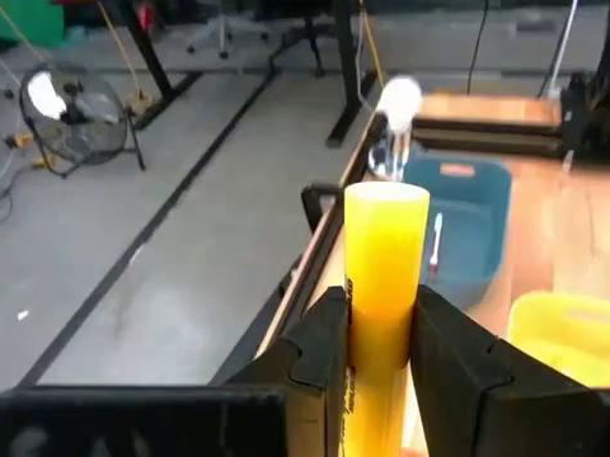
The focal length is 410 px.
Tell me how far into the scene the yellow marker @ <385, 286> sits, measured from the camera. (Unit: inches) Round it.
4 in

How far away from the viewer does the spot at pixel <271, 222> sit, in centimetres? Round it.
179 cm

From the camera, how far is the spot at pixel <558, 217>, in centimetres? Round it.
53 cm

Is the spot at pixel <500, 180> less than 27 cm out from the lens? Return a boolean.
false

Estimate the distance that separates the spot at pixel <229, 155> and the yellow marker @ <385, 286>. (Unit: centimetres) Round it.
221 cm

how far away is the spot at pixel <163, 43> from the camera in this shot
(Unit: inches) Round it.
139 in

